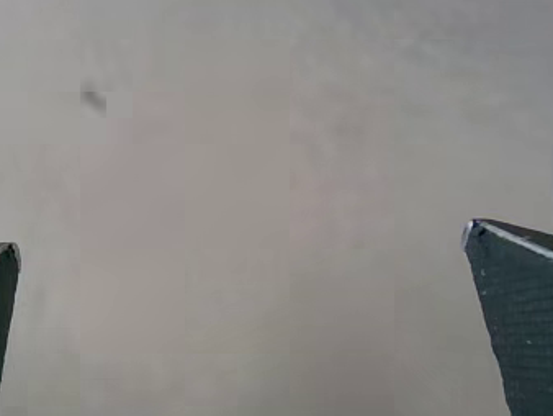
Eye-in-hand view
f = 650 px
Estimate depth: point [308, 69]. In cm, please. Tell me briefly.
The estimated depth of point [308, 69] from the camera is 19.8 cm.
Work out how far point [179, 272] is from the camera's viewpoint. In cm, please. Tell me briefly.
From the lens, point [179, 272] is about 14.0 cm away.
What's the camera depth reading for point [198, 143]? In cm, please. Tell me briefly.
Point [198, 143] appears at a camera distance of 16.9 cm.
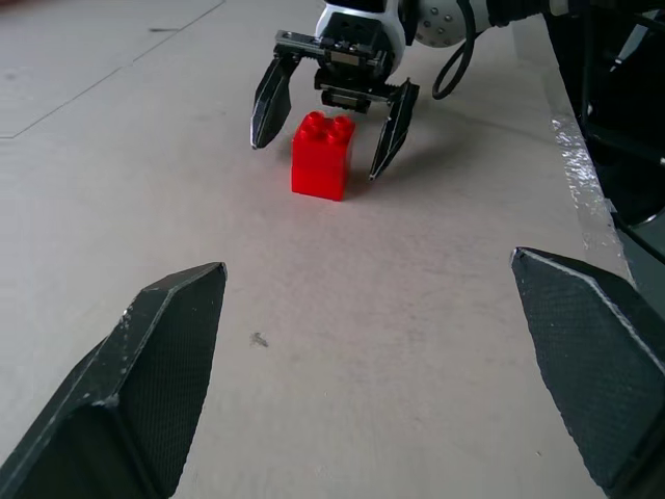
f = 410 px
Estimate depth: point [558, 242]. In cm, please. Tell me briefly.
The estimated depth of point [558, 242] from the camera is 23.6 cm.
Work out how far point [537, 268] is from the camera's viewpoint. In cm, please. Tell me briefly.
From the lens, point [537, 268] is about 8.9 cm away.
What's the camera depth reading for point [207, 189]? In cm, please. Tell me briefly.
Point [207, 189] appears at a camera distance of 24.8 cm.
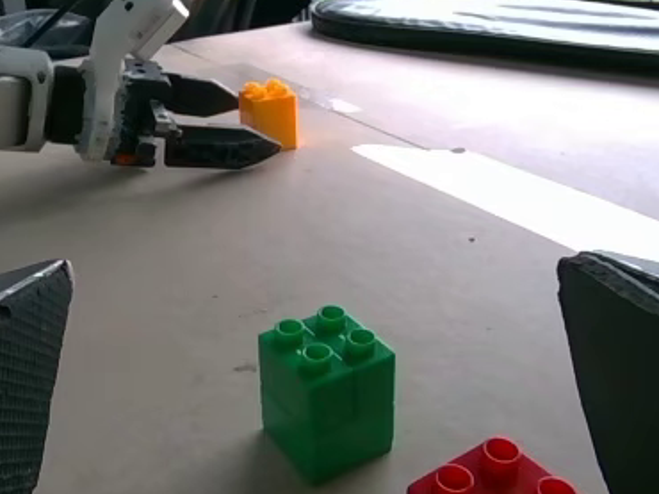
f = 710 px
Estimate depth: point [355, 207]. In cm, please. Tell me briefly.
The estimated depth of point [355, 207] from the camera is 38.8 cm.
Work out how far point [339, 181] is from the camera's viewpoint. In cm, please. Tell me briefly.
From the lens, point [339, 181] is about 42.3 cm away.
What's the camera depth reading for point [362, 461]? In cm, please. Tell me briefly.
Point [362, 461] appears at a camera distance of 22.7 cm.
